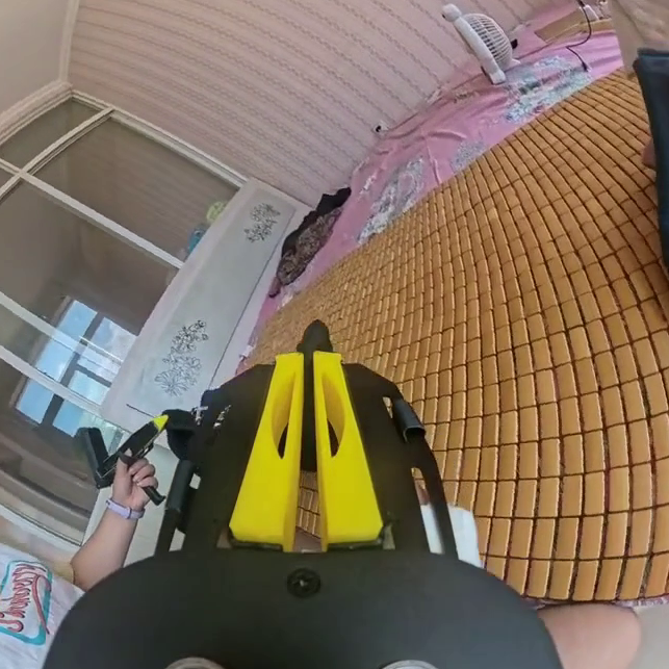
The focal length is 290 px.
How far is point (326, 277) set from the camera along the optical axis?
3.410 feet

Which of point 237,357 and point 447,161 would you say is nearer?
point 447,161

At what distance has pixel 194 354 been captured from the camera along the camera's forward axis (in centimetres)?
131.1

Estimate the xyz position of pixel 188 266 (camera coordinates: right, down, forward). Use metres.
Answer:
(-0.791, -0.381, 1.455)

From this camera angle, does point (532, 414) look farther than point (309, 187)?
No

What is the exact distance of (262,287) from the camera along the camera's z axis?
5.313ft

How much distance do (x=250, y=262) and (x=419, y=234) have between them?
4.000 ft

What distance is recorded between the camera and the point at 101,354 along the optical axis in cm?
128.4

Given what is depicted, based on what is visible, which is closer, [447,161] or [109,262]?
[447,161]

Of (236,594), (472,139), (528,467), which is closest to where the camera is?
(236,594)

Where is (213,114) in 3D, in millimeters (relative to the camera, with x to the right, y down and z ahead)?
(-761, -1482, 1536)

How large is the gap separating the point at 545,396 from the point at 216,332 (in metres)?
1.410

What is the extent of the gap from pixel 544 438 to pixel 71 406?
5.986ft

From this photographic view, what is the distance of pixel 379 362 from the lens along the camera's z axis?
1.782 ft

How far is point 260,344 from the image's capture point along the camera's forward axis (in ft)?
4.222

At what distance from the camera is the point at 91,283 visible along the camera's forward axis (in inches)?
52.87

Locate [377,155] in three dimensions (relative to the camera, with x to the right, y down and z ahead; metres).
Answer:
(0.234, -0.916, 1.351)

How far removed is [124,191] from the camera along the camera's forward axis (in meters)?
1.536

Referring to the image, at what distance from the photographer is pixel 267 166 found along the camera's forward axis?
182.8cm

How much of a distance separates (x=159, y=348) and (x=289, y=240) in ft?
2.921

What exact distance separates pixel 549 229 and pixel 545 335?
0.179m

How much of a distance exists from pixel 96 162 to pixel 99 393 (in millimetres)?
1641

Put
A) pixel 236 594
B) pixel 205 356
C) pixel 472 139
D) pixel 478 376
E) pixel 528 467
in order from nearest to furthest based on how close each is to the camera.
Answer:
pixel 236 594 → pixel 528 467 → pixel 478 376 → pixel 472 139 → pixel 205 356
